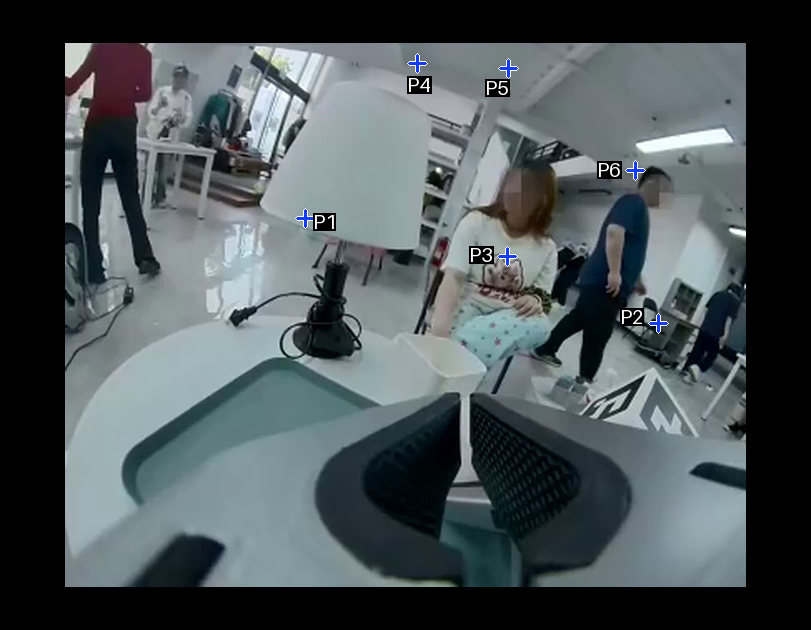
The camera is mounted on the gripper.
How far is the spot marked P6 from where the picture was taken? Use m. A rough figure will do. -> About 2.6 m
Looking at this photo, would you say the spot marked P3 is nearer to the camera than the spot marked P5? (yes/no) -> Yes
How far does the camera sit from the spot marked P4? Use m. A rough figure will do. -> About 2.6 m
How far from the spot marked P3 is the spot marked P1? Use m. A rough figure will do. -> About 0.8 m
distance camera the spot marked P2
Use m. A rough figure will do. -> About 2.8 m
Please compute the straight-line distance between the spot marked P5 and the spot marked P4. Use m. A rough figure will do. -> About 1.4 m
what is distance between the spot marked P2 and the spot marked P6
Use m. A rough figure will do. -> About 2.7 m
